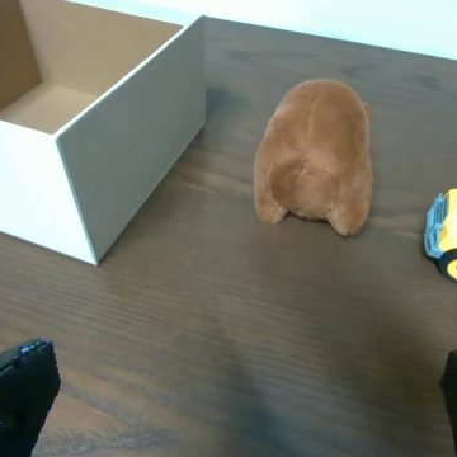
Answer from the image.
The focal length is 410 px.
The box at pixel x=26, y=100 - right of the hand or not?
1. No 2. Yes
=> 1
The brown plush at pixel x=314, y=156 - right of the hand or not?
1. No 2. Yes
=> 2
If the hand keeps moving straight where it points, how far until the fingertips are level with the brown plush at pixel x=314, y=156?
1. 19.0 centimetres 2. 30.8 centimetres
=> 1
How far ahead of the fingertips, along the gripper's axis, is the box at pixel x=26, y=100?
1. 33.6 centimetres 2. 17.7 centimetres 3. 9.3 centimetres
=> 1
